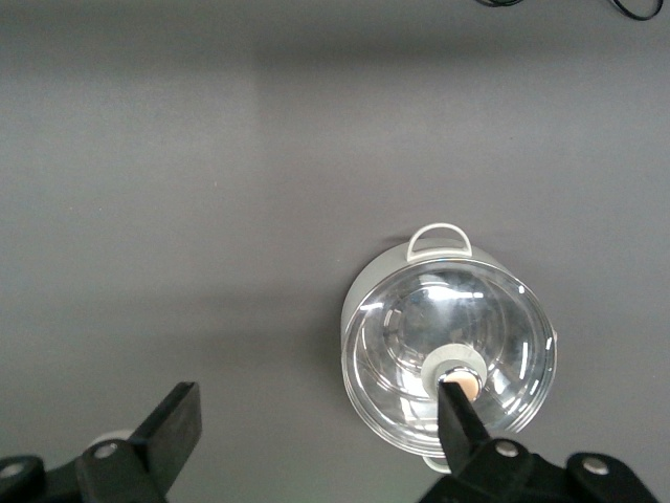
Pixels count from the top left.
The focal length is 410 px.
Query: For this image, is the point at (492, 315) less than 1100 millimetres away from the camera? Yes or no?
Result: yes
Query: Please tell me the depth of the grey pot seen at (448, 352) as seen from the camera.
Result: 418 millimetres
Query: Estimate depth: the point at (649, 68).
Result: 512 millimetres
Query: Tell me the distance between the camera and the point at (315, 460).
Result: 632 millimetres
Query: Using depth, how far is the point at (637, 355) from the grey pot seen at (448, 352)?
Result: 363 millimetres
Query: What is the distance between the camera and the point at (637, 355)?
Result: 583 millimetres
